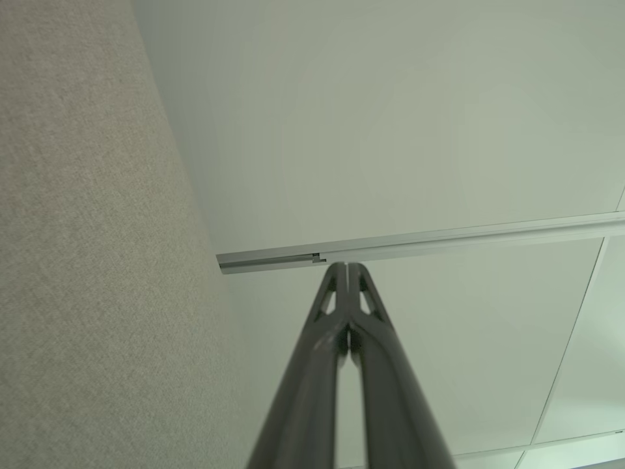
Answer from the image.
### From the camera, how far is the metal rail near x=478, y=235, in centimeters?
around 74.8 centimeters

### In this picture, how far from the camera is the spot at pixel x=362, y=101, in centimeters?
around 62.1 centimeters

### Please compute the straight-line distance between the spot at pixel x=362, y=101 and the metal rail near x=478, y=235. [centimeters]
around 42.6 centimeters

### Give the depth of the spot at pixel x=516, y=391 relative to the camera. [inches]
around 39.7 inches

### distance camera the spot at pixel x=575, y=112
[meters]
around 0.605 meters

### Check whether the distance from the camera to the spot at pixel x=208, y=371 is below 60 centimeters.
yes

